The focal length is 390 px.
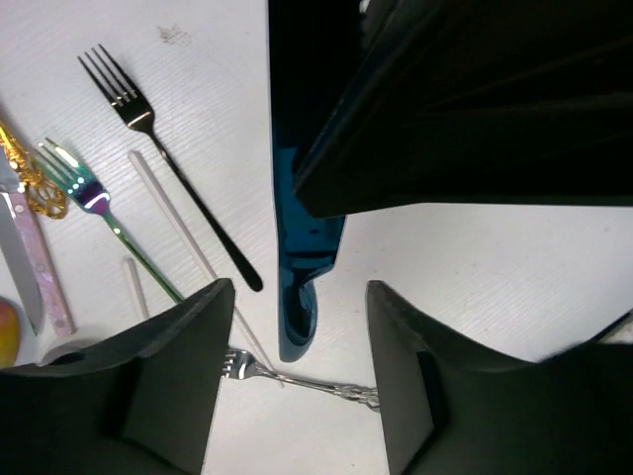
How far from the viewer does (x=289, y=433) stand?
0.356 meters

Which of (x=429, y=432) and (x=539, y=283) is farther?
(x=539, y=283)

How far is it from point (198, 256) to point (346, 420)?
0.206m

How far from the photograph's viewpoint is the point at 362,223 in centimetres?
33.1

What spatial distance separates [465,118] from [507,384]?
44mm

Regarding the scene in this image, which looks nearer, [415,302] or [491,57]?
[491,57]

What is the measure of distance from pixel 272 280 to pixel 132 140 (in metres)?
0.154

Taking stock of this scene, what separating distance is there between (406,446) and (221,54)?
0.290m

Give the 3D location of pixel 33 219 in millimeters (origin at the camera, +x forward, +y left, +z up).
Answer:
(287, 210, 18)

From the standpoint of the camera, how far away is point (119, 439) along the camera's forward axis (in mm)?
64

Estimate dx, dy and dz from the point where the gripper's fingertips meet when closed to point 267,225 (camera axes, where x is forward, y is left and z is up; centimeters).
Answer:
(16.9, 3.2, 3.2)

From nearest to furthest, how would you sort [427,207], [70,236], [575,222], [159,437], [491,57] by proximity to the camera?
1. [491,57]
2. [159,437]
3. [70,236]
4. [427,207]
5. [575,222]

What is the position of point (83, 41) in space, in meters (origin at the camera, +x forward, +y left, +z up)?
(0.273, 0.164, 0.145)

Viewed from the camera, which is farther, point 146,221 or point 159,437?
point 146,221

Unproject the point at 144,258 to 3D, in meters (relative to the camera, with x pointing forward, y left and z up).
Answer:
(0.307, 0.134, -0.012)

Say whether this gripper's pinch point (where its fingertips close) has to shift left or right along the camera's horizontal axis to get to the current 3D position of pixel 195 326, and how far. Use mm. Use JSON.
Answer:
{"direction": "left", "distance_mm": 26}

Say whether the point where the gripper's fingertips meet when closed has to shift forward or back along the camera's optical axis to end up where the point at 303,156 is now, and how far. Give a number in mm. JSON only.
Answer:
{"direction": "back", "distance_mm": 60}

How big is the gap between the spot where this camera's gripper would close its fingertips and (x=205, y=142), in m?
0.194

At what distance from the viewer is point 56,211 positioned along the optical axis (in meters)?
0.290

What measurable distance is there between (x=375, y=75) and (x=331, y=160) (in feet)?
0.064

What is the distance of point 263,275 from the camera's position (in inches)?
12.81

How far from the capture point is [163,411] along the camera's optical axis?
8.2 cm

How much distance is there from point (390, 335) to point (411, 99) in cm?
6.5

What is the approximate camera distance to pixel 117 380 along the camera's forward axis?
0.204ft

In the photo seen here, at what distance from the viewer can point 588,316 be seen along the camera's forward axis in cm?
38.6

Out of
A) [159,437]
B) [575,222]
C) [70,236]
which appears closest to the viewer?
[159,437]

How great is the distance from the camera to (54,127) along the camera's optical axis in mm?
280
